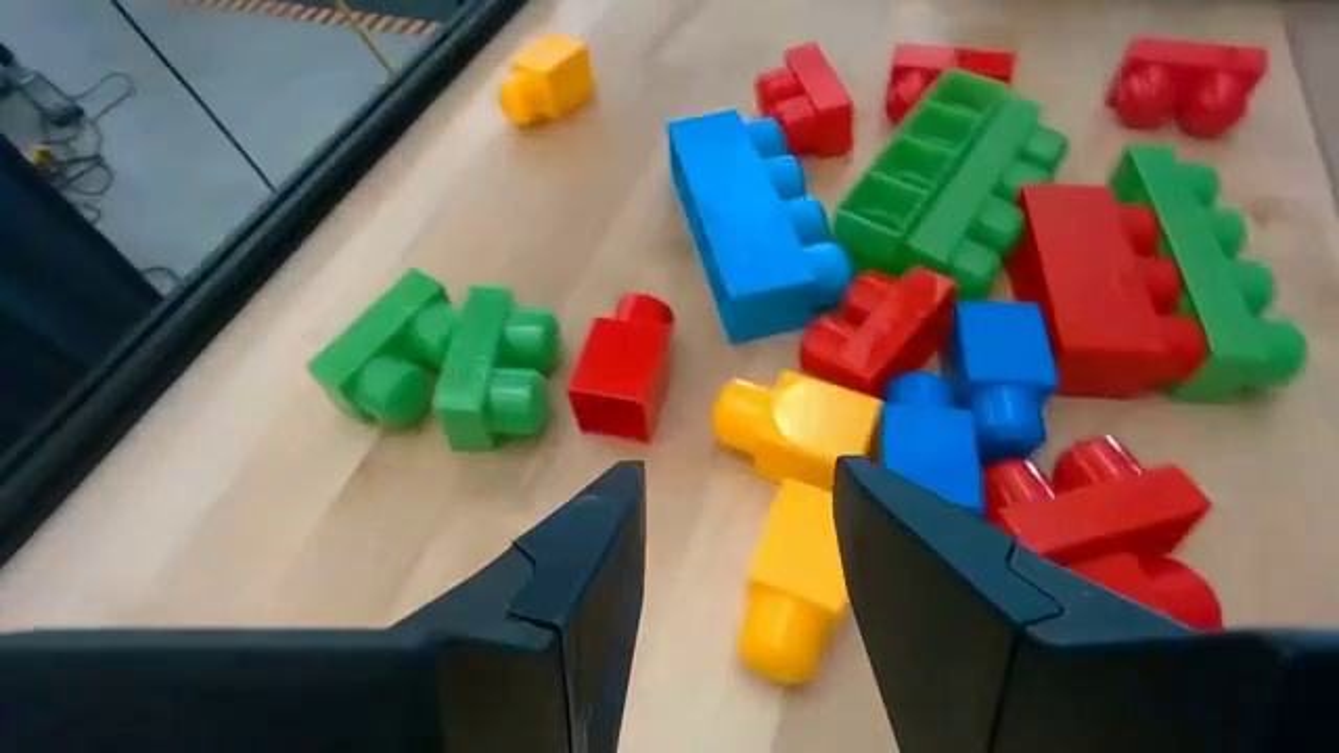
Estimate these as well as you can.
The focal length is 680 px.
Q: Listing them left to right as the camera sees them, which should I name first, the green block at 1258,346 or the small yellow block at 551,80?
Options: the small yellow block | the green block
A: the small yellow block
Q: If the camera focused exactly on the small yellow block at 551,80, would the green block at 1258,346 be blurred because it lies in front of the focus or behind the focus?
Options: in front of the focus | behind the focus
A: in front of the focus
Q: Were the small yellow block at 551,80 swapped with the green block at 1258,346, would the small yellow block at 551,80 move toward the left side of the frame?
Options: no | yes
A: no
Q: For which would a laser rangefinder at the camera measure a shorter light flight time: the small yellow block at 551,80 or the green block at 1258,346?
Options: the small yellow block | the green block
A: the green block
